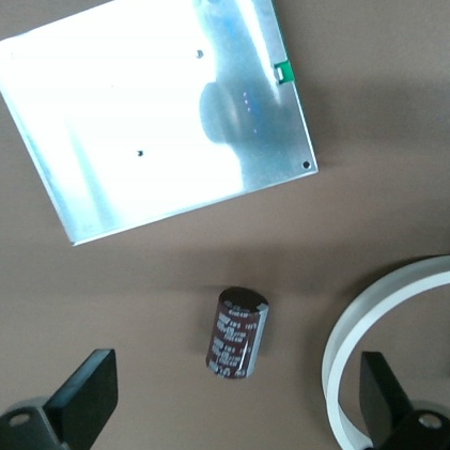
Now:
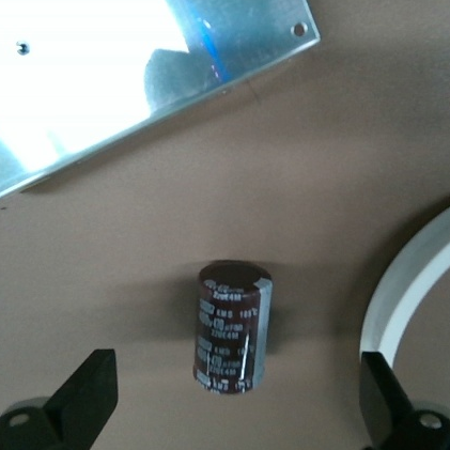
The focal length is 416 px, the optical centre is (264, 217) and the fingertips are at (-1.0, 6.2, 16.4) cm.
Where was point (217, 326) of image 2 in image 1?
[228, 332]
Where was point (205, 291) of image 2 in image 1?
[224, 308]
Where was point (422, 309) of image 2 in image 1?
[367, 337]
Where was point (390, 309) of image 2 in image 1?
[345, 334]
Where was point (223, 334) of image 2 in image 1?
[232, 338]
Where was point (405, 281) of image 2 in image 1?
[357, 317]
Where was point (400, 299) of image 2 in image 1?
[352, 329]
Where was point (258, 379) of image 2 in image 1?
[250, 372]
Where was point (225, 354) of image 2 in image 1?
[231, 351]
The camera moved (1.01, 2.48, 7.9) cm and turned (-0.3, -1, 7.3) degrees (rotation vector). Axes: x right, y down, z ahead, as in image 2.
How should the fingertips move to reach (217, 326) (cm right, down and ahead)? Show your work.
In image 1: (228, 332)
Lens distortion: small
With the camera's turn undone = (228, 332) rotated by (0.3, 1, -7.3) degrees = (250, 333)
Disparity in x = 250 - 217 = 33 px
Pixels from centre = 250 - 264 = -14 px
Depth = (focal length * move right - pixels from centre * move ahead) / disparity = (416 * 1.01 - (-14) * 7.9) / 33 = (420.16 - (-110.6)) / 33 = 530.76 / 33 = 16.1 cm
Right of the camera = (x - centre x) * depth / focal length = (217 - 264) * 16.1 / 416 = -1.8 cm
Down from the camera = (y - centre y) * depth / focal length = (326 - 217) * 16.1 / 416 = 4.2 cm
From the fingertips = (right, down, depth) - fingertips = (-1.8, 4.2, 16.1) - (-1.0, 6.2, 16.4) = (-0.8, -2.0, -0.3) cm
Would the fingertips close on that exact spot? no
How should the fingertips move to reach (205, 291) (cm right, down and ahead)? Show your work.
In image 1: (224, 308)
Lens distortion: small
With the camera's turn undone = (224, 308) rotated by (0.3, 1, -7.3) degrees = (243, 309)
Disparity in x = 243 - 205 = 38 px
Pixels from centre = 243 - 264 = -21 px
Depth = (focal length * move right - pixels from centre * move ahead) / disparity = (416 * 1.01 - (-21) * 7.9) / 38 = (420.16 - (-165.9)) / 38 = 586.06 / 38 = 15.4 cm
Right of the camera = (x - centre x) * depth / focal length = (205 - 264) * 15.4 / 416 = -2.2 cm
Down from the camera = (y - centre y) * depth / focal length = (291 - 217) * 15.4 / 416 = 2.7 cm
From the fingertips = (right, down, depth) - fingertips = (-2.2, 2.7, 15.4) - (-1.0, 6.2, 16.4) = (-1.2, -3.5, -1.0) cm
Would the fingertips close on that exact spot? no
